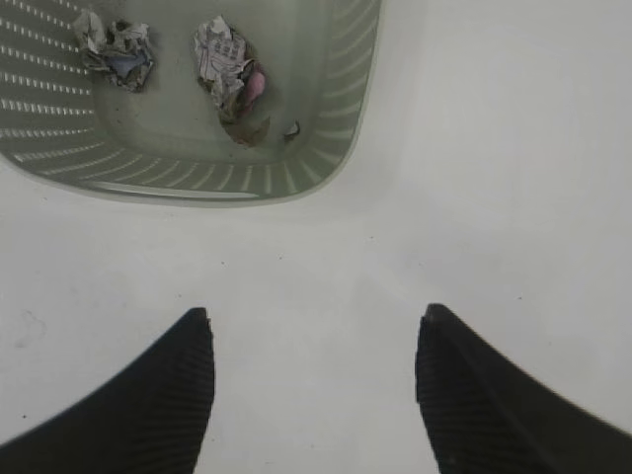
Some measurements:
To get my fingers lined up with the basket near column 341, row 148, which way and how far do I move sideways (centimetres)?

From here, 1.3 centimetres to the right.

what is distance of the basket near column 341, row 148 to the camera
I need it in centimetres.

I'd say 20.0 centimetres.

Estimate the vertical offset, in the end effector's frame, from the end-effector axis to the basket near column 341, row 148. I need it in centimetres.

Shift 1.7 centimetres up to line up.

